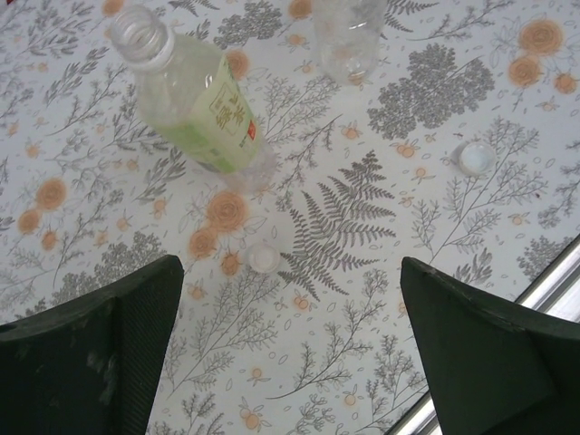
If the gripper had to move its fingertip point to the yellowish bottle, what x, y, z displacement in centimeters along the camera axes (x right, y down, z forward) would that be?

[-5.8, -8.9, 5.9]

